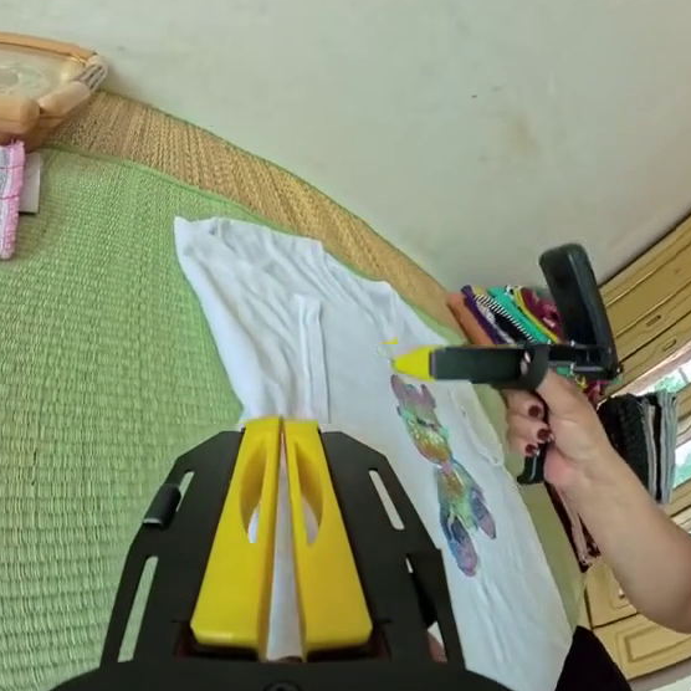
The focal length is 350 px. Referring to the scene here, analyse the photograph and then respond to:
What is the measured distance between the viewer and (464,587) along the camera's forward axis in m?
0.401

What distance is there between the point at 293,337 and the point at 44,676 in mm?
437

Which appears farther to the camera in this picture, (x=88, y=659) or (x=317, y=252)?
(x=317, y=252)

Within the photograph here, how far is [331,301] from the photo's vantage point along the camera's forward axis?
24.05 inches

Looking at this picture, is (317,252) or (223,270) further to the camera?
(317,252)

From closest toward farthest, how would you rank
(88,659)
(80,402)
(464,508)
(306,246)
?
(88,659), (80,402), (464,508), (306,246)

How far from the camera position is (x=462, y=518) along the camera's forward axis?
1.677 ft

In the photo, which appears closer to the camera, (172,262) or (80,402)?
(80,402)

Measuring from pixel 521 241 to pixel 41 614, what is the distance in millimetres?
1899

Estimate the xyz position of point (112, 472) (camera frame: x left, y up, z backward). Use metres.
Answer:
(0.168, -0.086, -0.202)

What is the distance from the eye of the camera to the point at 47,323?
0.232 metres

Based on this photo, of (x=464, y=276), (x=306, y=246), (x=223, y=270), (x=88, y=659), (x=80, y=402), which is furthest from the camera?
(x=464, y=276)

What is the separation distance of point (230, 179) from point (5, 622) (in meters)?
0.777

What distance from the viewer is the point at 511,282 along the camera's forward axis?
71.54 inches

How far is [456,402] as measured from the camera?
80.8cm

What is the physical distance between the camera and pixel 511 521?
2.116ft

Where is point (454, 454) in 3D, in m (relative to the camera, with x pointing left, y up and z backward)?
(-0.210, -0.194, -0.625)

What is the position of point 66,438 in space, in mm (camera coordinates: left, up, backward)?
(199, -57, -191)

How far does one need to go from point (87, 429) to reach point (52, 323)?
0.354 feet

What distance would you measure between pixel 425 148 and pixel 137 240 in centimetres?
99.7

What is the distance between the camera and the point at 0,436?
15.3 centimetres

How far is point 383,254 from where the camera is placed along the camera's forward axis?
1.144 meters

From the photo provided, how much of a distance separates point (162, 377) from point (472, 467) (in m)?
0.599
